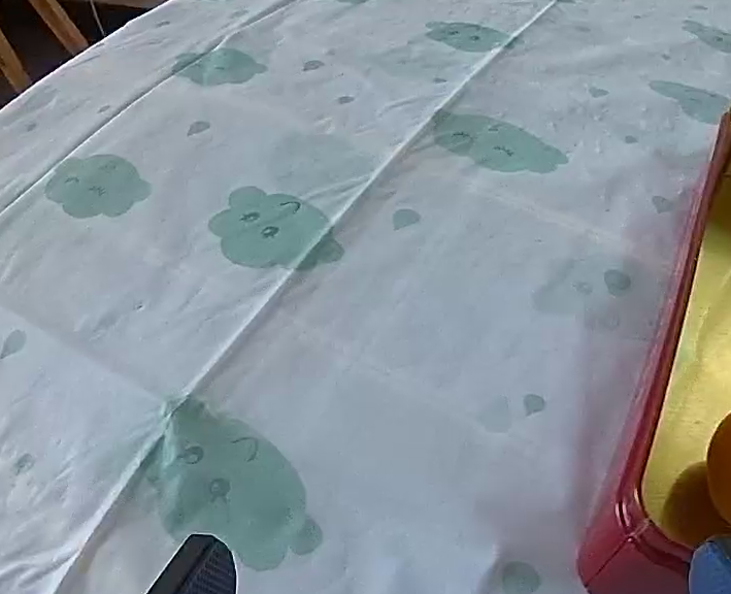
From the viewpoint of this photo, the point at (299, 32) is 403 millimetres away.
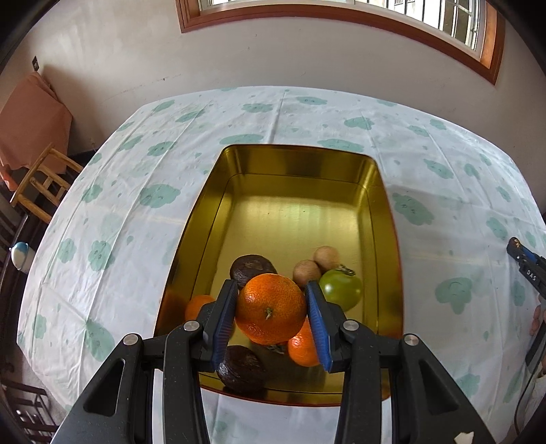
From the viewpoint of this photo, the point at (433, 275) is 179 millimetres away.
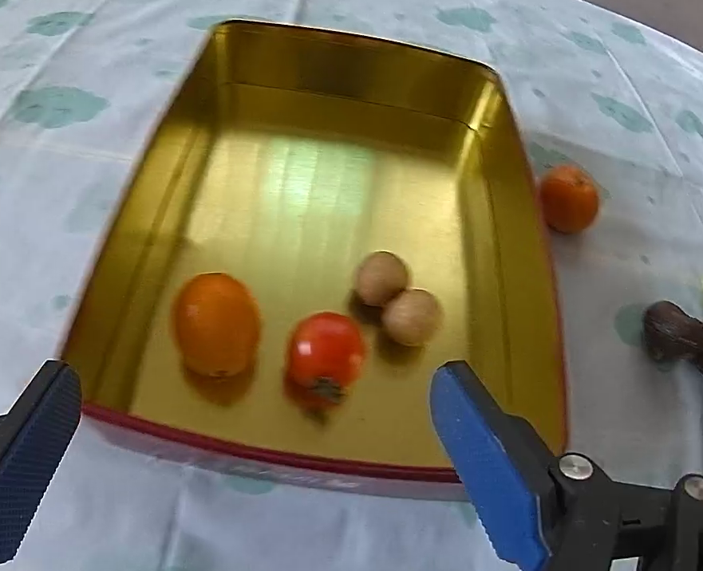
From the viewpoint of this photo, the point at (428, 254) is 249 millimetres away.
